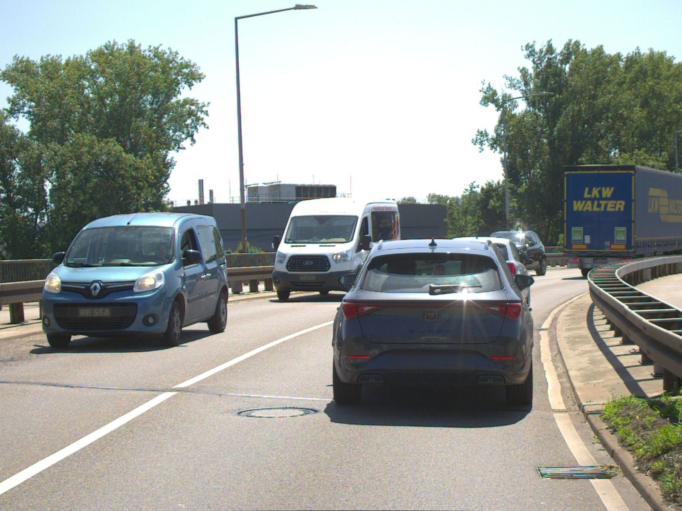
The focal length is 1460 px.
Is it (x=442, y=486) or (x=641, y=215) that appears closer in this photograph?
(x=442, y=486)

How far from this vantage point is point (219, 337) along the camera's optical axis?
21.0 metres

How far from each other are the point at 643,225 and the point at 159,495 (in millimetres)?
43882

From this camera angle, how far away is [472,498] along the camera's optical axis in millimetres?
8497

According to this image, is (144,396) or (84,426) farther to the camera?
(144,396)

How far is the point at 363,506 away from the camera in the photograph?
325 inches

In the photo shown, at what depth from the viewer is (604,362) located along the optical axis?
52.6 feet

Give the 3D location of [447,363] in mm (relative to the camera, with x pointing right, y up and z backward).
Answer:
(841, -847, -11517)

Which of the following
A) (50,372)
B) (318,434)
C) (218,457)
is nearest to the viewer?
(218,457)

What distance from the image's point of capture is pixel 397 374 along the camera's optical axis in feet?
37.8

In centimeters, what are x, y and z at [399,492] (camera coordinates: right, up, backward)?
(35, -140, -870)

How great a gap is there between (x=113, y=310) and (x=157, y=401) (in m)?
5.84

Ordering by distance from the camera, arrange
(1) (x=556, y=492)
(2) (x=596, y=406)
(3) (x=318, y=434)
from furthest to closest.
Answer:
1. (2) (x=596, y=406)
2. (3) (x=318, y=434)
3. (1) (x=556, y=492)

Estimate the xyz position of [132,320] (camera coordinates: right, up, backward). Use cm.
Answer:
(-276, -85, -1933)

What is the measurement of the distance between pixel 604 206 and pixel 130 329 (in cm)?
3489

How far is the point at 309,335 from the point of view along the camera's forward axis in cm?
2141

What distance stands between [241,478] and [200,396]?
450 cm

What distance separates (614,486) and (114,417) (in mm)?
4826

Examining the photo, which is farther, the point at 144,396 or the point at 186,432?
the point at 144,396

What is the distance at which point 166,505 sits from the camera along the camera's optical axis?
27.7ft

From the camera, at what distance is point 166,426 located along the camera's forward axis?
11.7 m

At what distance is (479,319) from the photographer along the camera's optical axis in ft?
37.8

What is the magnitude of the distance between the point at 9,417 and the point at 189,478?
134 inches
